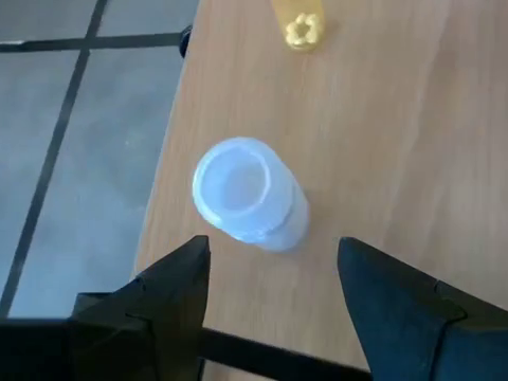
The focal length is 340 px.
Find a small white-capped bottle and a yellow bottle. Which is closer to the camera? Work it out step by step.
Small white-capped bottle: pixel (249, 195), depth ≈ 10.8 cm
Yellow bottle: pixel (305, 21), depth ≈ 17.1 cm
Compare the depths: 10.8 < 17.1
Closer: small white-capped bottle
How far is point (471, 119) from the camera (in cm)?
14.3
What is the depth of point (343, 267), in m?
0.102
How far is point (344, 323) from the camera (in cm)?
14.1
